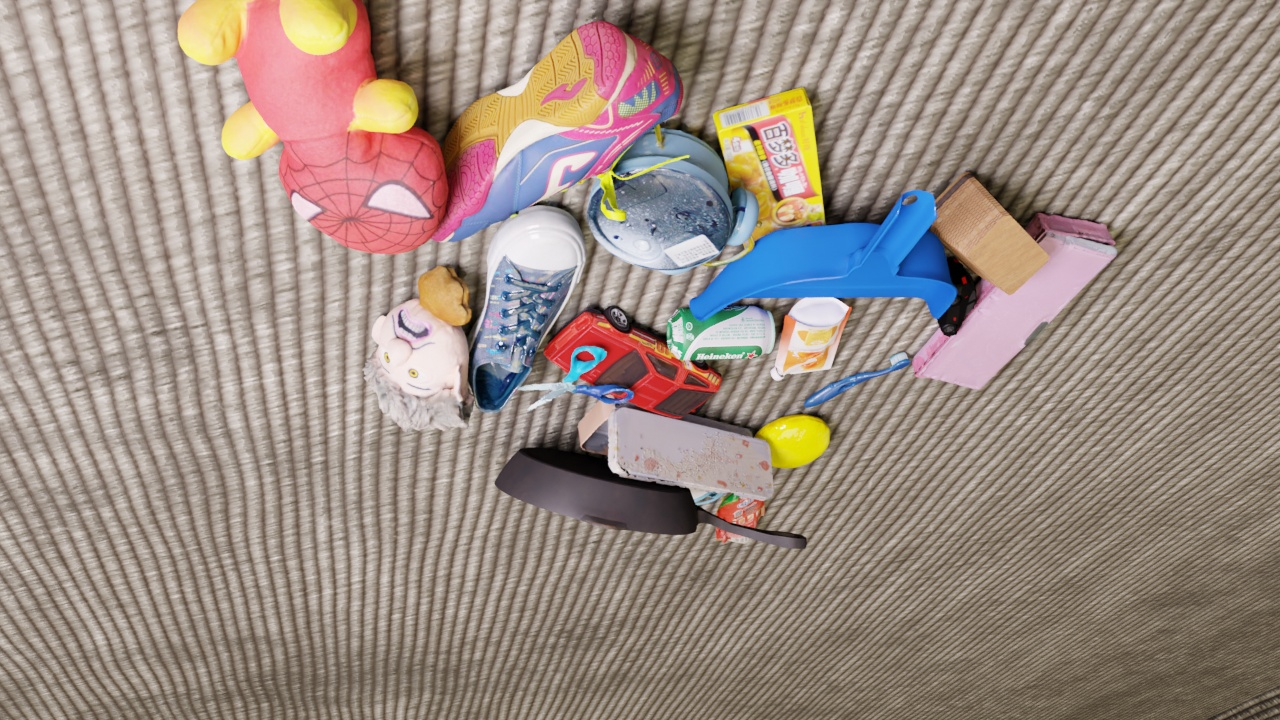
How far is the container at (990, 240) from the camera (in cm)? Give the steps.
Endpoints: (943, 192), (1025, 281)
True size ≈ 11.1 cm
Size in the image = √((1025 - 943)² + (281 - 192)²) = 121 px
Focal length ≈ 920 px
Depth = focal length · true size / size in the image = 920 · 11.1 / 121 = 84.4 cm
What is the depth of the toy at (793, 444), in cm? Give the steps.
Endpoints: (756, 436), (830, 436)
True size ≈ 9.0 cm
Size in the image = 830 - 756 = 74 px
Depth = focal length · true size / size in the image = 920 · 9.0 / 74 = 111.9 cm
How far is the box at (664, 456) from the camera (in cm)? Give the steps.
Endpoints: (578, 435), (772, 465)
True size ≈ 22.3 cm
Size in the image = √((772 - 578)² + (465 - 435)²) = 196 px
Depth = focal length · true size / size in the image = 920 · 22.3 / 196 = 104.7 cm
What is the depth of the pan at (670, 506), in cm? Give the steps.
Endpoints: (503, 466), (805, 541)
True size ≈ 34.7 cm
Size in the image = √((805 - 503)² + (541 - 466)²) = 311 px
Depth = focal length · true size / size in the image = 920 · 34.7 / 311 = 102.6 cm
